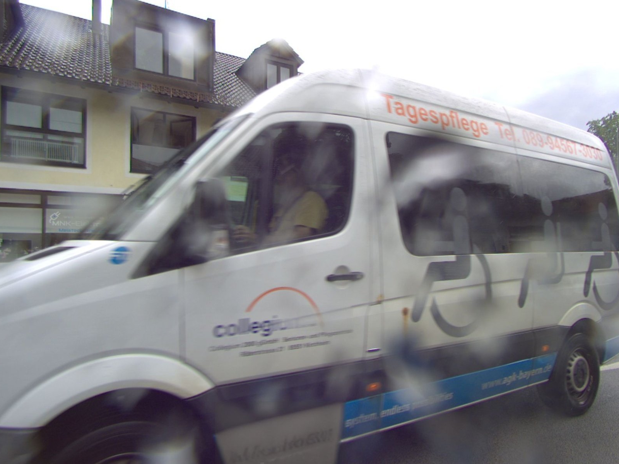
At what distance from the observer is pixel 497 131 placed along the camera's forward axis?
3.06 meters

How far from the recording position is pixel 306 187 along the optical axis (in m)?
2.12

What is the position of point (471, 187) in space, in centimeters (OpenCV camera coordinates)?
(110, -29, 261)

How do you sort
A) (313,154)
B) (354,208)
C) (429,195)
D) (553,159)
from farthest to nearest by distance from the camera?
(553,159) → (429,195) → (313,154) → (354,208)

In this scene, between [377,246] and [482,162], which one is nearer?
[377,246]

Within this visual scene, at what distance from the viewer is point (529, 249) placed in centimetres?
304

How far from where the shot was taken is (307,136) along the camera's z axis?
2.82m

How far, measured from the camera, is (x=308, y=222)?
2.09 m

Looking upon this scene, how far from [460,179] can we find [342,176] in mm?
952

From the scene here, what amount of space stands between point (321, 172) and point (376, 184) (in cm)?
37

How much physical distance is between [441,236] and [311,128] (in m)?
1.26

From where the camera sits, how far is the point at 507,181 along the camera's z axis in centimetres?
308

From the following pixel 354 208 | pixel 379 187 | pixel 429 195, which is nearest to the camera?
pixel 354 208

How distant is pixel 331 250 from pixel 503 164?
1937 mm

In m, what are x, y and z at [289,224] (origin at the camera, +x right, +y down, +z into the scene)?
(-0.11, -0.04, 2.07)

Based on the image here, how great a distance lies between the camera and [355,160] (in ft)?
7.43

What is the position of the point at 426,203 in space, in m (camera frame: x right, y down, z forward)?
(0.79, -0.18, 2.59)

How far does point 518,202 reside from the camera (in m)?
3.11

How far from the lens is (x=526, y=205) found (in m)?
3.09

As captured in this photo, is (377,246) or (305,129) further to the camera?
(305,129)

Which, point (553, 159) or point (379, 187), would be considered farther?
point (553, 159)

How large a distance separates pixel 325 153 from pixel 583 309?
2867mm

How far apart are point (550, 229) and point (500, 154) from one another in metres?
0.85
